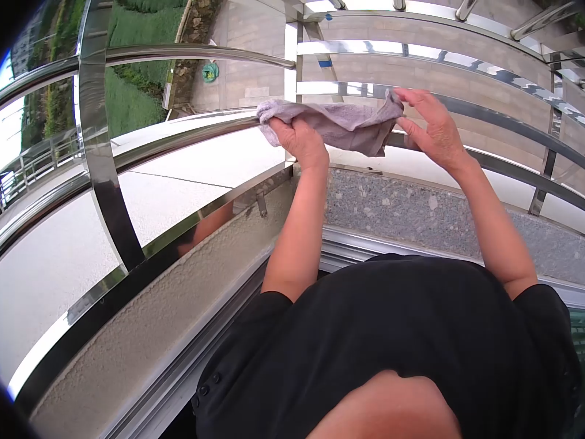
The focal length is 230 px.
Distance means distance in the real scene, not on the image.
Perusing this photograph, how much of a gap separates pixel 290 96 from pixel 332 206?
263 mm

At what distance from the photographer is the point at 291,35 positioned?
37.2 centimetres

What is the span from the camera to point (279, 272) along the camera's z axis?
346 millimetres

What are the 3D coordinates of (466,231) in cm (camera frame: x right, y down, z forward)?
(36.0, 2.4, 36.6)

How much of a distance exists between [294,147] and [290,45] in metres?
0.269

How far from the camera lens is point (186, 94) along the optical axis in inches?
294.72

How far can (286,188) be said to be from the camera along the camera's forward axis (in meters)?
0.484

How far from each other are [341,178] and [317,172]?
125 mm

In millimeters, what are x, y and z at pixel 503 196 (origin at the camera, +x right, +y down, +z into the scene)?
(616, -70, 442)

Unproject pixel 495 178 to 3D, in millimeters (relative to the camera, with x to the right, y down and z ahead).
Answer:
(559, -119, 428)

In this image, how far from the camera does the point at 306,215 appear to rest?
35.2cm

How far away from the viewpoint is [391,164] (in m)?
0.609

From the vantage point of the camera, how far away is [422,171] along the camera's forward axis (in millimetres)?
550

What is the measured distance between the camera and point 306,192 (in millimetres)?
352

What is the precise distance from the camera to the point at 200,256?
30.2 centimetres
